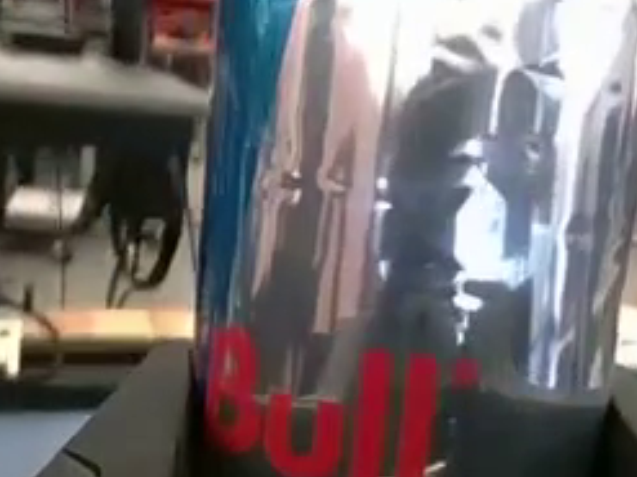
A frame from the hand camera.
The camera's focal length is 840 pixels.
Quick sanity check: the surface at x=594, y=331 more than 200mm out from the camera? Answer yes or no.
No.

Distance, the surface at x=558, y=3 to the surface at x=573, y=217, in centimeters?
About 2.0cm.

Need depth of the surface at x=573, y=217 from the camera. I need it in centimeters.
I'd say 8.0cm.

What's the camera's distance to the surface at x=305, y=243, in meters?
I'd say 0.079m.

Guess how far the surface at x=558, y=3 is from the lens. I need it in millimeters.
Approximately 78mm.

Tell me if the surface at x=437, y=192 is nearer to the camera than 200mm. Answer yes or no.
Yes.

